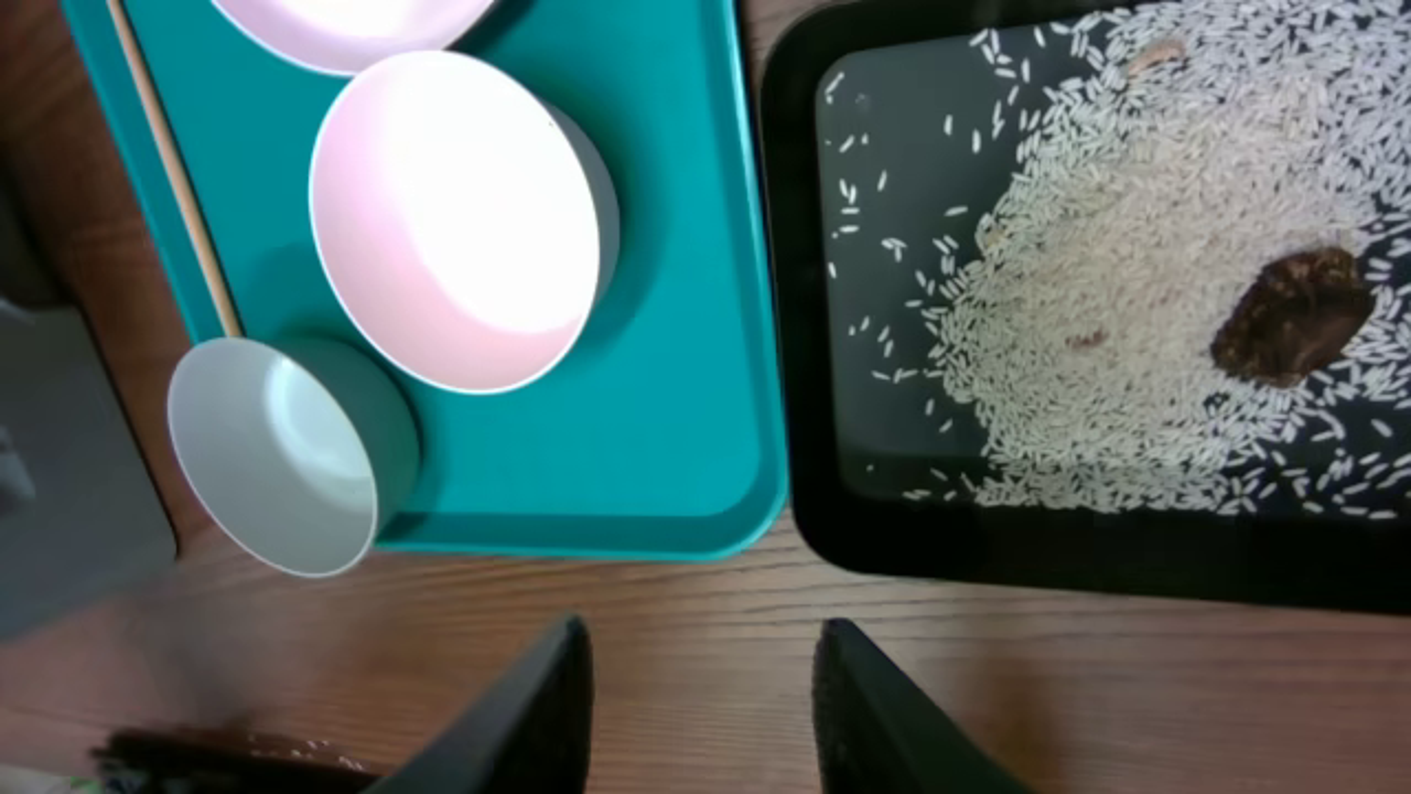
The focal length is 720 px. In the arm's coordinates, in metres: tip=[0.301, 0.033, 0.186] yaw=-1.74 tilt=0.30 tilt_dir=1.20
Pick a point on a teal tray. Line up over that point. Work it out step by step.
Teal tray: at (614, 462)
Going straight down, the gripper lands at: (854, 311)
Offset right in the image ≈ -0.101 m
Offset up in the image ≈ -0.079 m
Image right, in the arm's axes = (cos(yaw), sin(yaw)) = (cos(-1.74), sin(-1.74)) = (-0.168, -0.986)
Image up, in the arm's axes = (-sin(yaw), cos(yaw)) = (0.986, -0.168)
Move = offset right × image right + offset up × image up = -0.101 × (-0.168, -0.986) + (-0.079) × (0.986, -0.168) = (-0.061, 0.113) m
Goal = tip + move = (0.301, 0.033) + (-0.061, 0.113) = (0.240, 0.146) m
Length of the move = √((-0.061)² + 0.113²) = 0.128 m
Lined up before the move (within 0.02 m)? 0.128 ≥ 0.02, so no
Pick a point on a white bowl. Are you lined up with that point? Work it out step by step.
White bowl: at (464, 199)
Going straight down, the gripper lands at: (854, 311)
Offset right in the image ≈ -0.159 m
Offset up in the image ≈ 0.036 m
Image right, in the arm's axes = (cos(yaw), sin(yaw)) = (cos(-1.74), sin(-1.74)) = (-0.168, -0.986)
Image up, in the arm's axes = (-sin(yaw), cos(yaw)) = (0.986, -0.168)
Move = offset right × image right + offset up × image up = -0.159 × (-0.168, -0.986) + 0.036 × (0.986, -0.168) = (0.062, 0.151) m
Goal = tip + move = (0.301, 0.033) + (0.062, 0.151) = (0.363, 0.184) m
Length of the move = √(0.062² + 0.151²) = 0.163 m
Lined up (within 0.02 m)? 0.163 ≥ 0.02, so no
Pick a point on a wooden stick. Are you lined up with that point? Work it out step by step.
Wooden stick: at (159, 124)
Going straight down, the gripper lands at: (854, 311)
Offset right in the image ≈ -0.331 m
Offset up in the image ≈ 0.063 m
Image right, in the arm's axes = (cos(yaw), sin(yaw)) = (cos(-1.74), sin(-1.74)) = (-0.168, -0.986)
Image up, in the arm's axes = (-sin(yaw), cos(yaw)) = (0.986, -0.168)
Move = offset right × image right + offset up × image up = -0.331 × (-0.168, -0.986) + 0.063 × (0.986, -0.168) = (0.118, 0.316) m
Goal = tip + move = (0.301, 0.033) + (0.118, 0.316) = (0.419, 0.349) m
Length of the move = √(0.118² + 0.316²) = 0.337 m
Lined up (within 0.02 m)? 0.337 ≥ 0.02, so no
